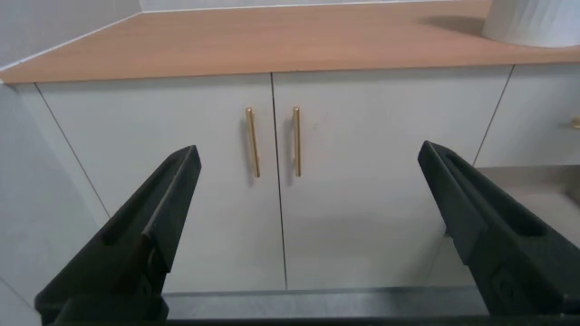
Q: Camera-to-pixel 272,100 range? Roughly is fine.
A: About 0.50m
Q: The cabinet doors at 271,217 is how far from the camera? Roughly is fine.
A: About 0.68m
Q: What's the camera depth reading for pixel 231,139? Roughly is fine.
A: About 0.54m
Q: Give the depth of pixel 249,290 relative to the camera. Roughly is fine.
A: About 0.87m
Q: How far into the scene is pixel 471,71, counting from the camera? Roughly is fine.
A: About 0.47m
